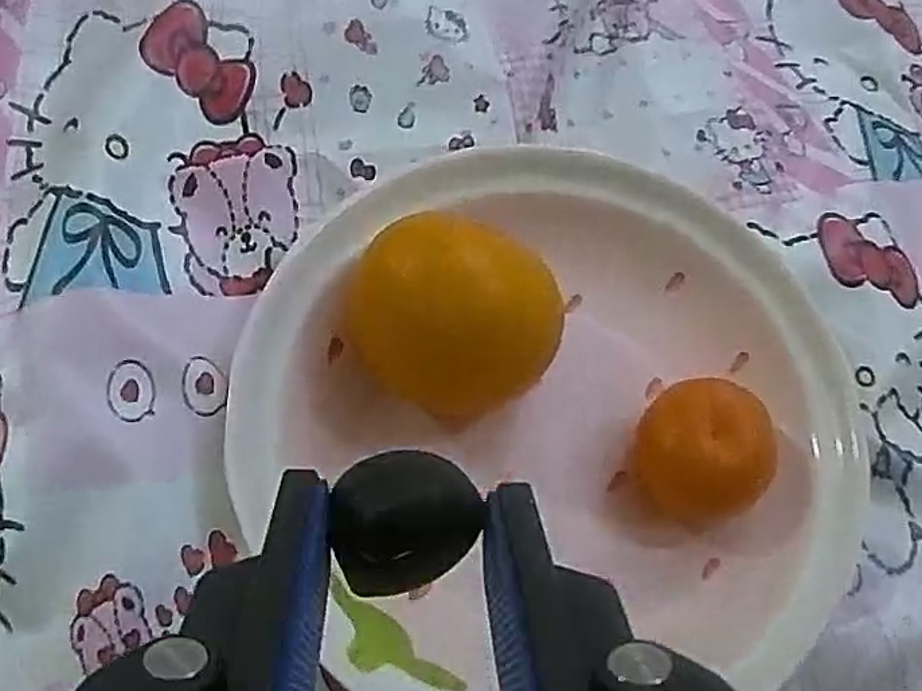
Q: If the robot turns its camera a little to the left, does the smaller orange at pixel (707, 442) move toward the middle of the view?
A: no
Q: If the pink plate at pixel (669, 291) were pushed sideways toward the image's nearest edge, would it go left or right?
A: right
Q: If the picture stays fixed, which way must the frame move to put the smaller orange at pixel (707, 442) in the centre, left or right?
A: right
